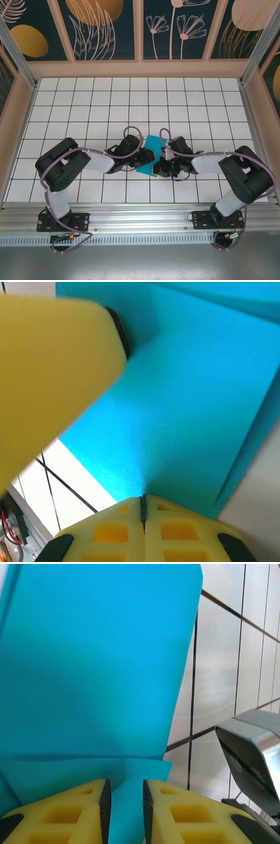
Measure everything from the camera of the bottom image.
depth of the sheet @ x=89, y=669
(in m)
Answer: 0.085 meters
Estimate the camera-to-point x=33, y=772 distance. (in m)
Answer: 0.068 meters
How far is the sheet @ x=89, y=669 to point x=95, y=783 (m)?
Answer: 0.042 meters
